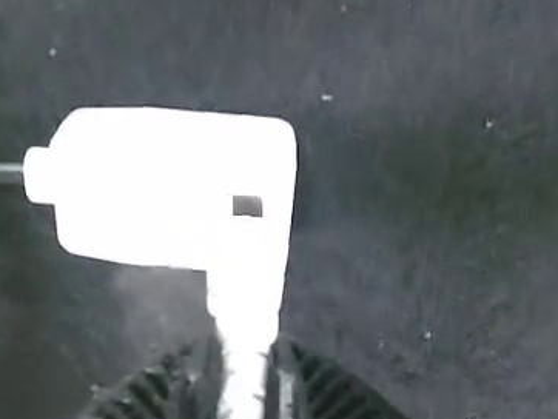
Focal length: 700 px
<question>Roughly how far is the point at column 353, row 384 from the black table cloth at column 537, row 131 in the actual scene in inches?</question>
<answer>2.7</answer>
<question>Where along the depth axis is the black table cloth at column 537, row 131, counting from the camera in inches?</question>
<answer>5.8</answer>
<question>Say whether the point at column 332, row 294 sits closer to the lens than the point at column 372, row 51 does. True or false?</question>
<answer>false</answer>
<question>Measure the straight-line distance from the point at column 315, row 85 to the point at column 148, row 145. Use inches.</question>
<answer>1.4</answer>
